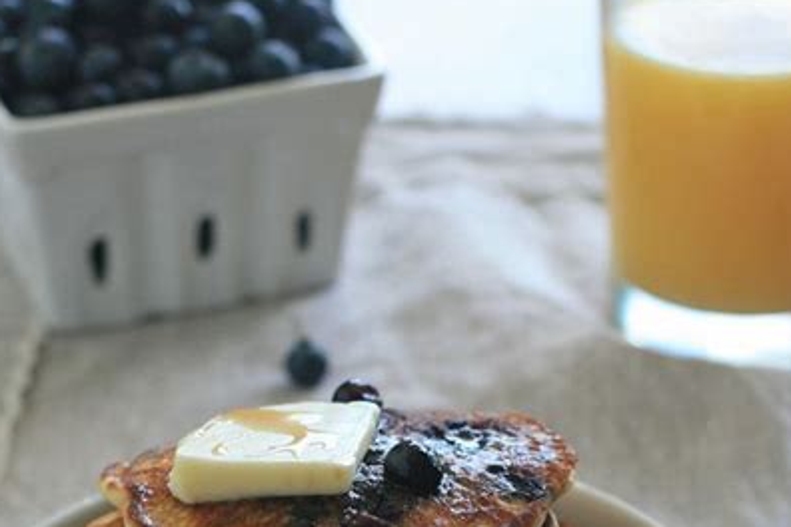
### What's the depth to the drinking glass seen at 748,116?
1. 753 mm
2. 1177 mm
1.

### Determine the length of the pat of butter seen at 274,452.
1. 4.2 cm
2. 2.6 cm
1.

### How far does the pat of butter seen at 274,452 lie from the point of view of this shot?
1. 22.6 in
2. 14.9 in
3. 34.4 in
1.

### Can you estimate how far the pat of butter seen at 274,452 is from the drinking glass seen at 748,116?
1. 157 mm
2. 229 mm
2.

